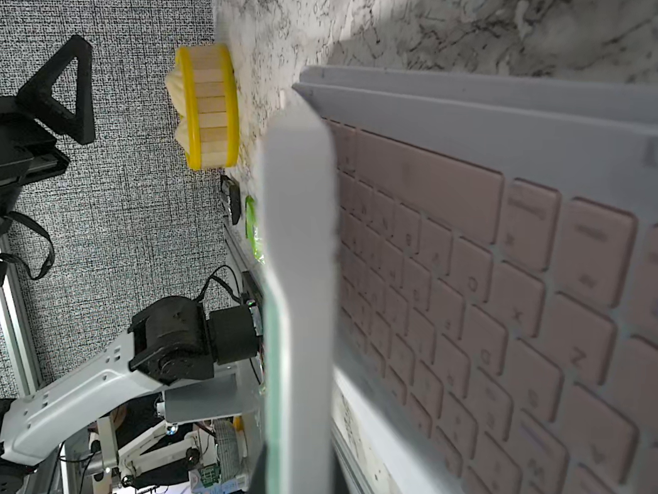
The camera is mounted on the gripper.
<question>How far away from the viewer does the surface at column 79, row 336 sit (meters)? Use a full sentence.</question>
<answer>The surface at column 79, row 336 appears at a camera distance of 0.794 m.</answer>
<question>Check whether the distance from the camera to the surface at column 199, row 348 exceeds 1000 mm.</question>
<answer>No</answer>
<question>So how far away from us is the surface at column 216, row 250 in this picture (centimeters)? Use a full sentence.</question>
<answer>From where the picture was taken, the surface at column 216, row 250 is about 82.1 cm away.</answer>
